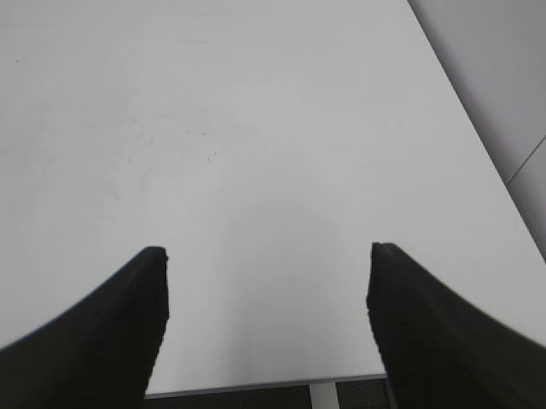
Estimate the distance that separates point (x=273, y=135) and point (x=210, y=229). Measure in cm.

14.2 cm

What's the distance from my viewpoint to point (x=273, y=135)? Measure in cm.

48.1 cm

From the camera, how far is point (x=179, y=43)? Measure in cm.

57.7 cm

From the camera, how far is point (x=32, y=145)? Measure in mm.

456 mm

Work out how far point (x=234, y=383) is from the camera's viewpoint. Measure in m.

0.323 m

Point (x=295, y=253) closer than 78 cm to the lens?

Yes

